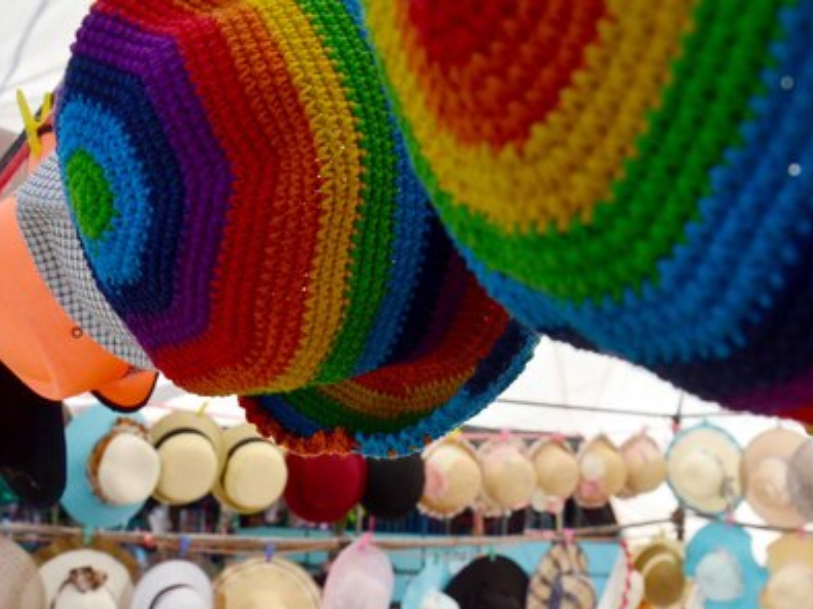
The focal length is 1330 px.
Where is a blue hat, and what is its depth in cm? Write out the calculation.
Location: (108, 467)
Endpoints: (104, 527), (112, 411)
Size in pixels = √((112 − 104)² + (527 − 411)²) = 116 px
True size ≈ 30.6 cm
Distance from the camera = focal length × true size ÷ size in pixels = 1330 × 30.6 ÷ 116 = 350.8 cm
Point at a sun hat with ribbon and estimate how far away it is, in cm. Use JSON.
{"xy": [34, 308], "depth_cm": 165.3}
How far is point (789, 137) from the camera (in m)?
1.06
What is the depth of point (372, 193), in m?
1.28
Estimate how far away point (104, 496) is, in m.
3.51
